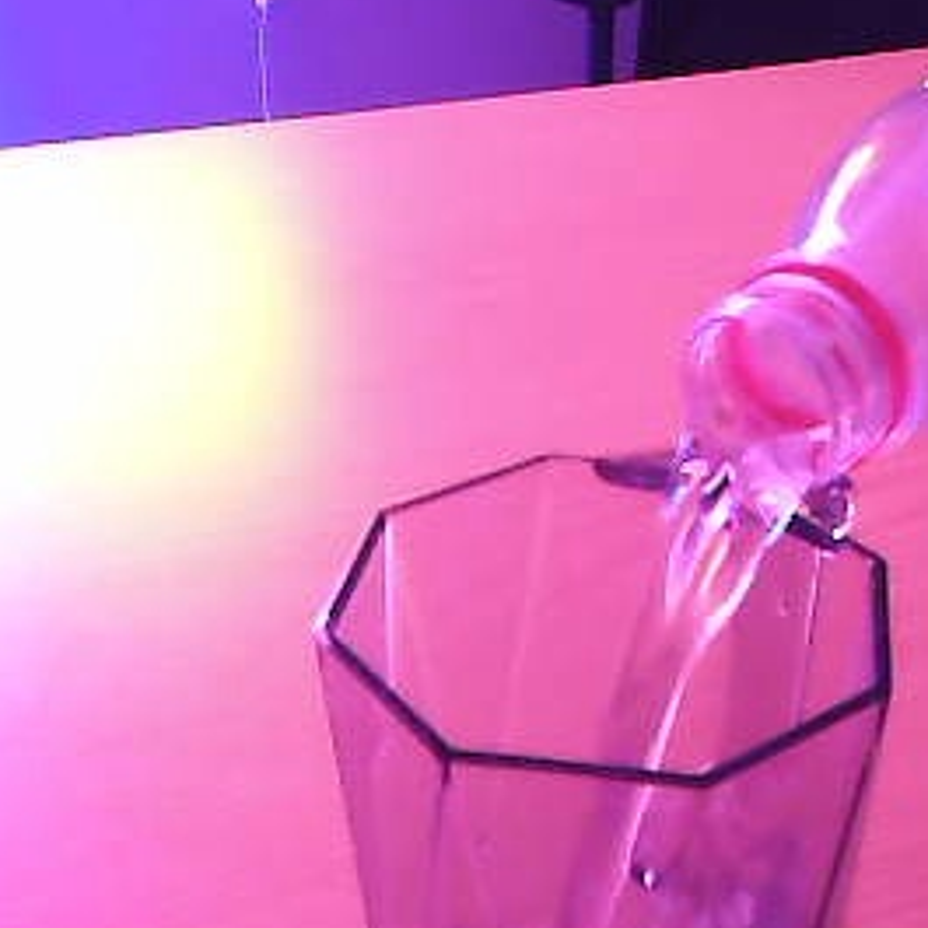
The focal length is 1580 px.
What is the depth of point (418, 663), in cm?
24.4
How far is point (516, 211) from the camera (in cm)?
63.9
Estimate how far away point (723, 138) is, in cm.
72.8
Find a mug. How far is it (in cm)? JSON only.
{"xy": [600, 831], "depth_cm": 19.7}
